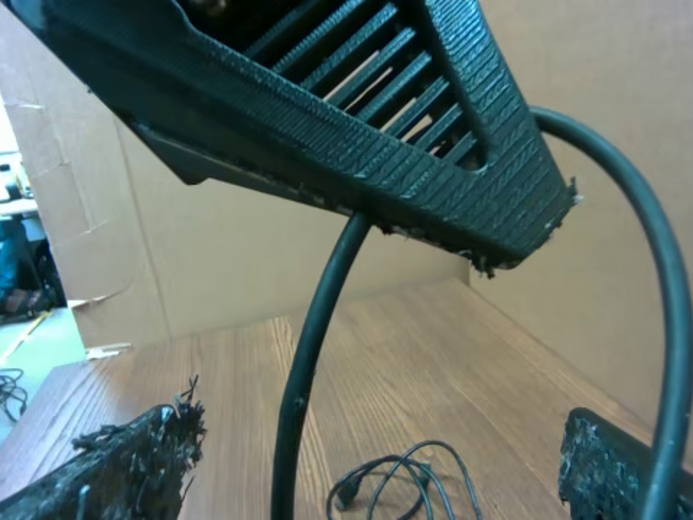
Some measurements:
estimated 3D distance, point x=90, y=22 to point x=19, y=259 ... 4.105 m
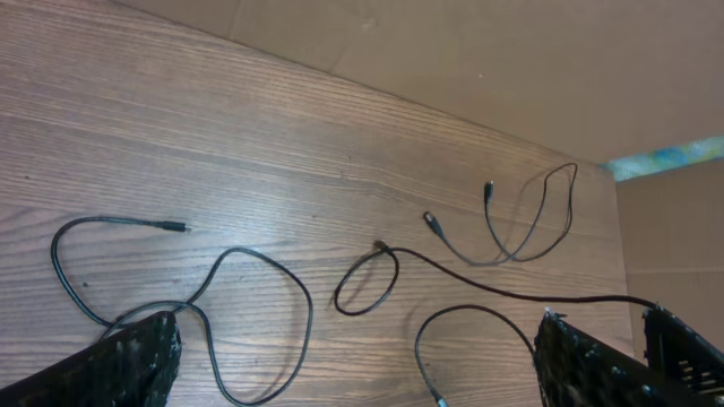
estimated 3D distance, point x=335, y=101 to point x=475, y=53 ... 0.208 m
